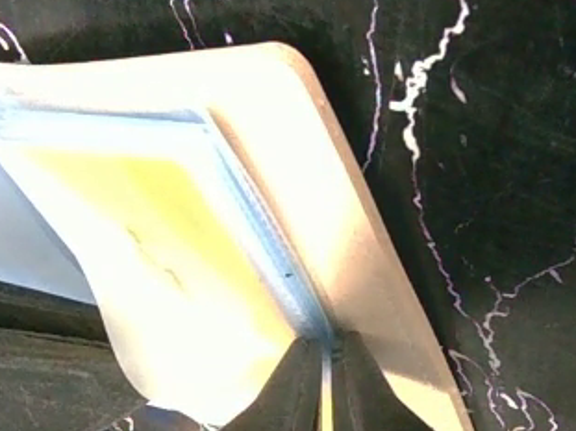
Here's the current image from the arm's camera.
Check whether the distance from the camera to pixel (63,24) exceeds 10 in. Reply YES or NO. NO.
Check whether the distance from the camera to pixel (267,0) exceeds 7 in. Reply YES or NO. NO.
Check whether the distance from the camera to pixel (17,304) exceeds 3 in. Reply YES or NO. YES.
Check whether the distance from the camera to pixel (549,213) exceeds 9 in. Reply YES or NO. NO.
